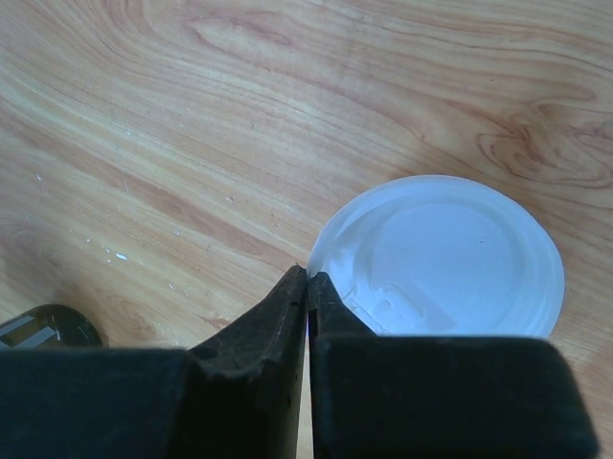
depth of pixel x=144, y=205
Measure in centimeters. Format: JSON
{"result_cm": 23.0}
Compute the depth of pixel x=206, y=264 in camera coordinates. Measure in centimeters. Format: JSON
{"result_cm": 23.0}
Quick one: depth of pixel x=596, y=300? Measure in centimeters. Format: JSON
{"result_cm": 15.0}
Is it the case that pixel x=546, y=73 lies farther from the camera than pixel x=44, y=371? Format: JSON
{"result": true}
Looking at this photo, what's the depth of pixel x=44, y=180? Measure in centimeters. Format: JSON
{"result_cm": 25.8}
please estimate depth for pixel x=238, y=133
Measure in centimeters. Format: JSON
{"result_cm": 18.6}
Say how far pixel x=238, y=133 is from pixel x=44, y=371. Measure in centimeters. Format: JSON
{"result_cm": 16.1}
